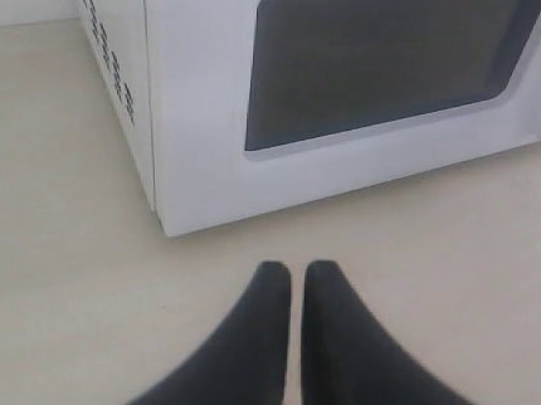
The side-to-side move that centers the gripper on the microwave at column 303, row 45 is 0.3 cm to the left.
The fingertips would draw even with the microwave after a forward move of 25.7 cm.
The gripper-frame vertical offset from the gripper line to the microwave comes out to 1.0 cm up.
